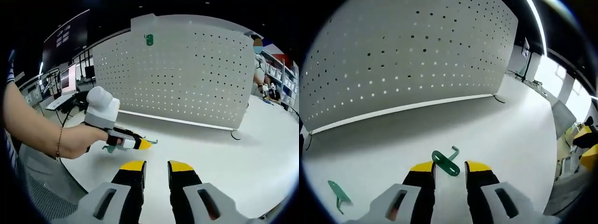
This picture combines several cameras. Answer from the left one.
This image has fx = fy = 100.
**Question:** How far does the surface at (199, 172) sit from the surface at (103, 151)?
(A) 15cm (B) 28cm
**Answer:** B

**Question:** Is the camera more than 70cm away from the pegboard at pixel (187, 79)?
(A) Yes (B) No
**Answer:** B

**Question:** depth from camera for the surface at (117, 93)
(A) 10cm (B) 21cm (C) 44cm
**Answer:** C

**Question:** What's the distance to the surface at (72, 138) from the camera position?
(A) 12cm (B) 21cm
**Answer:** A

**Question:** What's the range from the camera to the surface at (170, 130)?
(A) 178cm (B) 60cm (C) 103cm (D) 35cm
**Answer:** D

**Question:** What's the z-distance of the surface at (204, 47) from the camera?
(A) 22cm (B) 14cm
**Answer:** A

